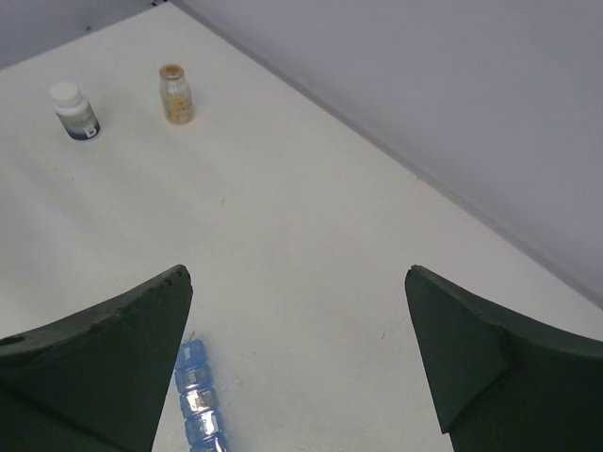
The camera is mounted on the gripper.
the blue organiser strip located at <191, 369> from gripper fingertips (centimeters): 36
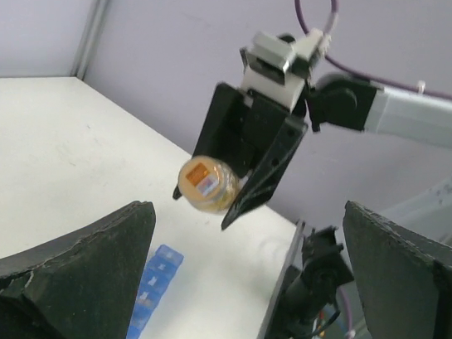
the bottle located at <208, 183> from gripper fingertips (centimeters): 12
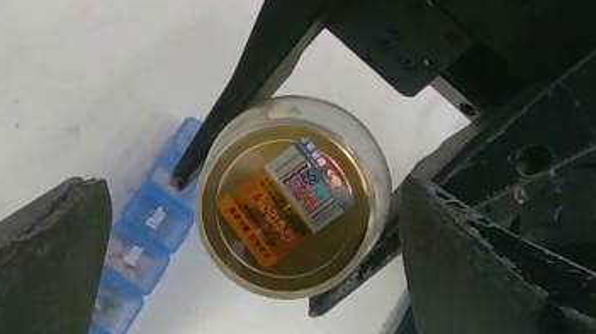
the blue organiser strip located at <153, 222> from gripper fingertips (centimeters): 25
